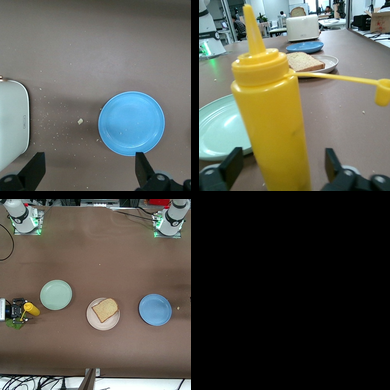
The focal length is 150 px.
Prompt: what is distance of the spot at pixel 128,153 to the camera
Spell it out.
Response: Four hundred seventy-two millimetres

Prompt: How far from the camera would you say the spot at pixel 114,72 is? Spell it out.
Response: Four hundred sixty-six millimetres

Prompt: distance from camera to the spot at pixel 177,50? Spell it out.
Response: Four hundred fifty-three millimetres

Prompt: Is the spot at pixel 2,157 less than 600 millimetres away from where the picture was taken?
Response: Yes

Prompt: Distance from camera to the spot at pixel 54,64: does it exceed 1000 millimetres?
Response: No

